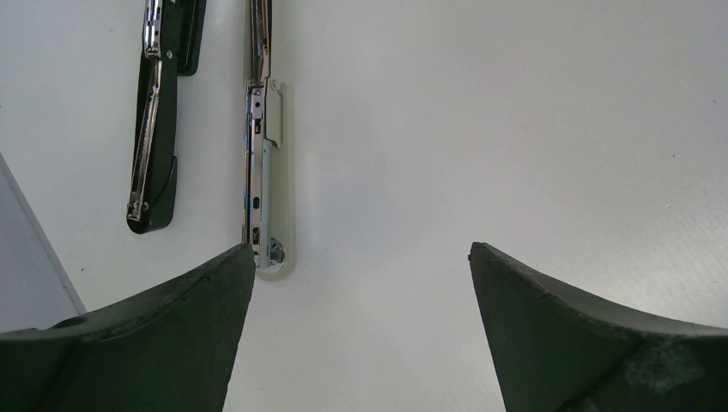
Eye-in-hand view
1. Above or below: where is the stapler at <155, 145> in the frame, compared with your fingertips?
Above.
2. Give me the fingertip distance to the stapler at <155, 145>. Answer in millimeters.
229 mm.
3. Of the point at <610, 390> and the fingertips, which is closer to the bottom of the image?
The point at <610, 390>.
